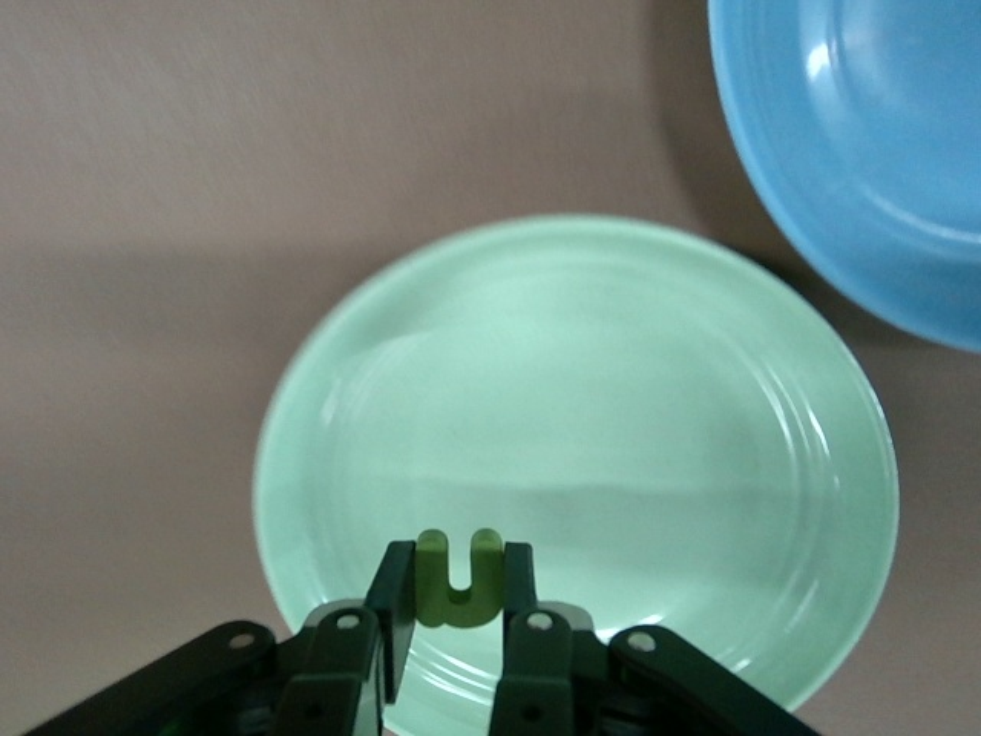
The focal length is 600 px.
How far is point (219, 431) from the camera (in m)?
0.212
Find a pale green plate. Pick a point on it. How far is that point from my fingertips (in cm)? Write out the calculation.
Where the fingertips would meet: pixel (458, 599), depth ≈ 16.4 cm
Pale green plate: pixel (601, 390), depth ≈ 19.3 cm
Forward = object depth − fingertip depth = 19.3 − 16.4 = 2.9 cm
Right of the fingertips ≈ 4.5 cm
Down from the fingertips ≈ -5.7 cm
Straight-line distance = √(forward² + right² + down²) = √(2.9² + 4.5² + (-5.7)²) = 7.8 cm
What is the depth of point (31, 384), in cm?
21.1
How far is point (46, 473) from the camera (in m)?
0.222
